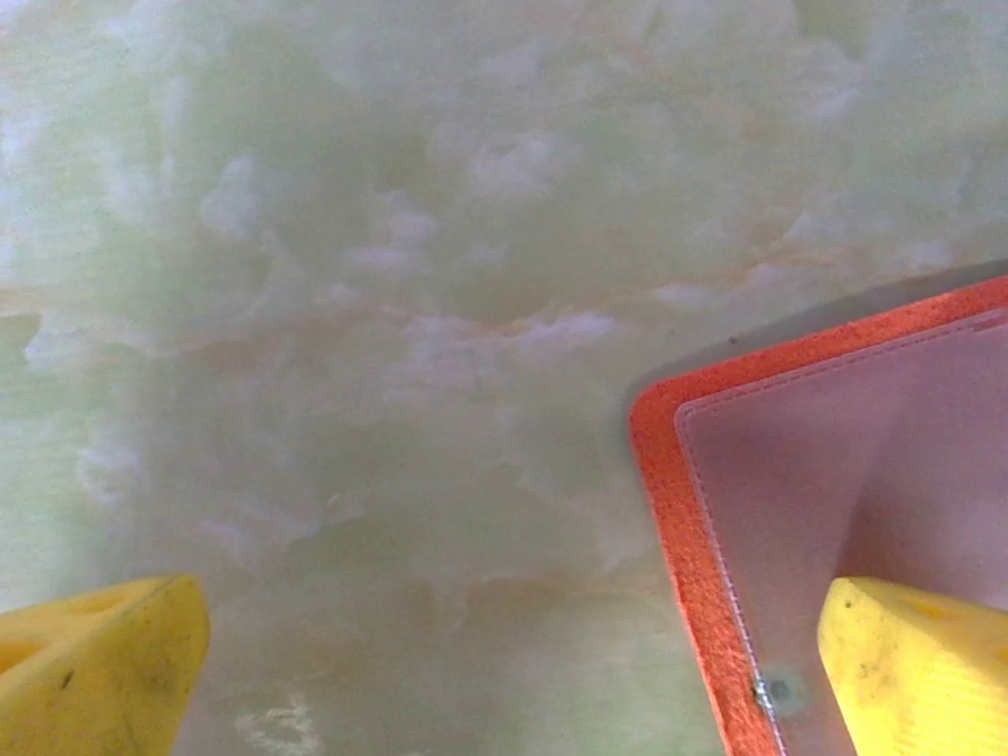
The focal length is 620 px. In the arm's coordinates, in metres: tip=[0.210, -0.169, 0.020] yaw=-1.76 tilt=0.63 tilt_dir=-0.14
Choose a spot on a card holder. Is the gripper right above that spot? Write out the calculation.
Card holder: at (681, 506)
Spot straight below the gripper: (513, 561)
Error right in the image ≈ 0.028 m
Error up in the image ≈ 0.009 m
Image right, in the arm's axes = (cos(yaw), sin(yaw)) = (cos(-1.76), sin(-1.76)) = (-0.188, -0.982)
Image up, in the arm's axes = (-sin(yaw), cos(yaw)) = (0.982, -0.188)
Move = error right × image right + error up × image up = 0.028 × (-0.188, -0.982) + 0.009 × (0.982, -0.188) = (0.004, -0.029) m
Goal = tip + move = (0.210, -0.169) + (0.004, -0.029) = (0.214, -0.198) m
Length of the move = √(0.004² + (-0.029)²) = 0.029 m
Lined up (within 0.02 m)? 0.029 ≥ 0.02, so no
